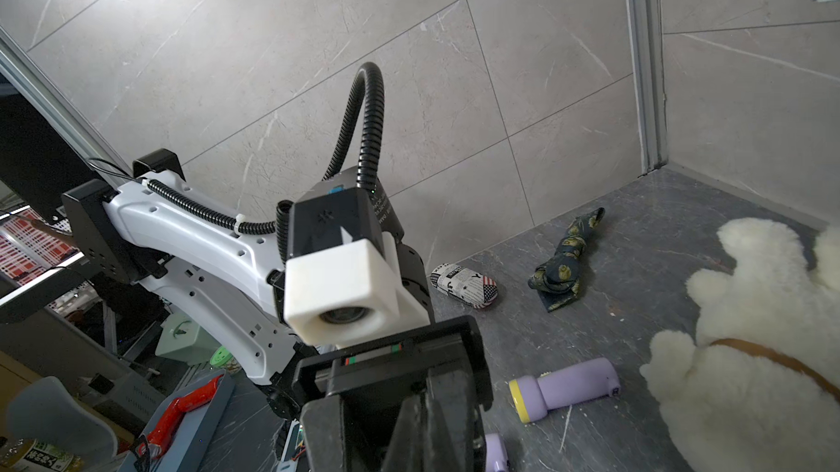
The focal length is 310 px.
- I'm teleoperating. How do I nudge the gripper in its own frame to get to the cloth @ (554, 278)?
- In the end effector's own frame, reaching the cloth @ (554, 278) takes a move of 7.9 inches right, 7.5 inches down and 13.9 inches forward.
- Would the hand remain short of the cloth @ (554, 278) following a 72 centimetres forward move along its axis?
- nope
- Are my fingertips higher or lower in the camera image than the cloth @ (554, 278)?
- In the camera image, the fingertips appear lower than the cloth @ (554, 278).
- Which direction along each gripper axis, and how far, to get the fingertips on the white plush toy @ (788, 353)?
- Move 11.4 inches right, 4.0 inches down and 4.9 inches forward.
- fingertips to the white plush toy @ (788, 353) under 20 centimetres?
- nope
